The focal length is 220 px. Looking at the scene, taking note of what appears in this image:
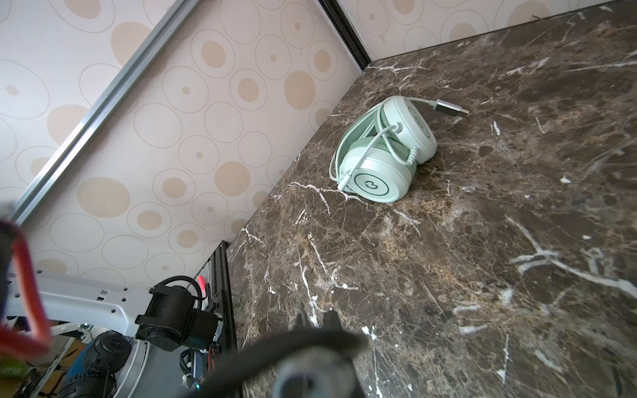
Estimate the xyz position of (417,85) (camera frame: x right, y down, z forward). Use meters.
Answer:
(0.205, -0.213, 0.460)

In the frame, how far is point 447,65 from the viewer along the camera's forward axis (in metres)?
0.428

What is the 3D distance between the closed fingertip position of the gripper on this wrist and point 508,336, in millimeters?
194

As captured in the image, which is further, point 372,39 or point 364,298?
point 372,39

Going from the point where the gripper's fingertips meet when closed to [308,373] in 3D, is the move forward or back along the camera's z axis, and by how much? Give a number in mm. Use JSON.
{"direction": "back", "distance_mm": 24}

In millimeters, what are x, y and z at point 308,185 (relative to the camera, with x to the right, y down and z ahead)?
(-22, -23, 546)

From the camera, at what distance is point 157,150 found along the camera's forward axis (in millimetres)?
593

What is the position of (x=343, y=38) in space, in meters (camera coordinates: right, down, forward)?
(0.078, -0.457, 0.692)

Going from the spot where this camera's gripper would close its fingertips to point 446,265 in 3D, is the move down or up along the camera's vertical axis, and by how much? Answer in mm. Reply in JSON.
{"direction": "down", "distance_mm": 22}

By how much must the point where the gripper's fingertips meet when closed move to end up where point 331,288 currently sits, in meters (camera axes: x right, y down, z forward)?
(0.021, 0.080, 0.243)

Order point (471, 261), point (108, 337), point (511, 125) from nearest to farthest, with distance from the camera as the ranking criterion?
point (471, 261) < point (511, 125) < point (108, 337)

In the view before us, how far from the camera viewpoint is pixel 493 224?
0.777 feet

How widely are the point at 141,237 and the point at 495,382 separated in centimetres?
79.8

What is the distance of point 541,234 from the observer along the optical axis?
0.206m

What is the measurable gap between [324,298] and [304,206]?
217 millimetres

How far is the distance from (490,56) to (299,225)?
1.441 feet

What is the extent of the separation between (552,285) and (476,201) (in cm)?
9.9

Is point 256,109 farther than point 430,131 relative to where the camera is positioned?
Yes

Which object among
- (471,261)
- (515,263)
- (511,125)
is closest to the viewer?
(515,263)

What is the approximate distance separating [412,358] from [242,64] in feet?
2.285

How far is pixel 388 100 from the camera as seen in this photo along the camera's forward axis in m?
0.323

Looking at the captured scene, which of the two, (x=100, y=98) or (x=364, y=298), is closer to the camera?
(x=364, y=298)

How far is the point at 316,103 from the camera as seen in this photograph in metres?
0.735

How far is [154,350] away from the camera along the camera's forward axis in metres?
0.638

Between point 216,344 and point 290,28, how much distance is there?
0.758 meters

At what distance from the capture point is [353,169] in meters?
0.291

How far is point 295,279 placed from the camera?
1.323ft
